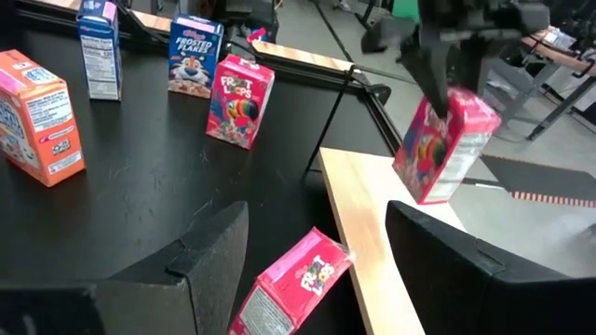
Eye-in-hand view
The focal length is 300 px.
Query: need width of the pink box at (x=440, y=150)
A rough figure will do.
Result: About 3 inches.
Query: Longest visible extent of the pink box at (x=440, y=150)? A rough figure will do.
Result: About 5 inches.
Query: ok so the orange box at (x=40, y=140) and the red cereal box at (x=292, y=285), which one is further away from the camera in this shot
Result: The orange box.
